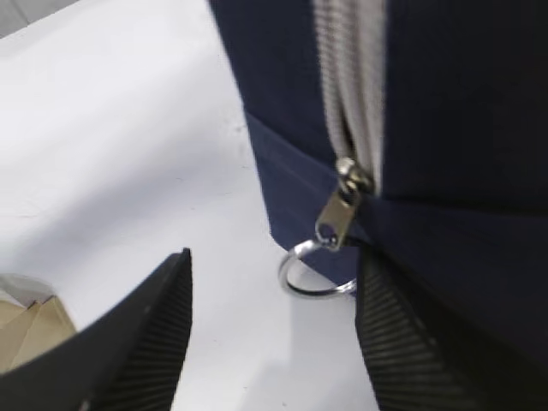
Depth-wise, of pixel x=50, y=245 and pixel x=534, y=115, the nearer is pixel x=534, y=115.
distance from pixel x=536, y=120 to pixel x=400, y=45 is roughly 2 centimeters
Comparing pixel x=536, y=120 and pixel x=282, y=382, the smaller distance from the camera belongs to pixel x=536, y=120.
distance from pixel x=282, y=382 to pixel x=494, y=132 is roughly 14 centimeters
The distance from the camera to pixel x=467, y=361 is 7 centimeters.
